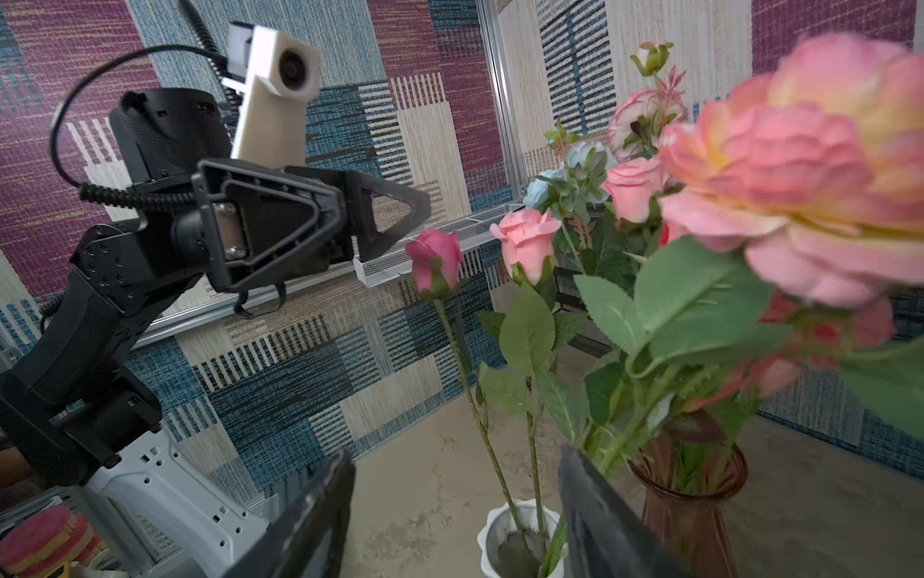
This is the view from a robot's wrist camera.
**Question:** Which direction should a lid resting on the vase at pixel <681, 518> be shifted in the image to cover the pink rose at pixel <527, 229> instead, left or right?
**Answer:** left

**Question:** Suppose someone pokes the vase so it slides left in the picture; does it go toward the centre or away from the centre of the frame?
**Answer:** toward the centre

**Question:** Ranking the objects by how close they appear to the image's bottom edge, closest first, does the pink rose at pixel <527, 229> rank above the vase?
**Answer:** no

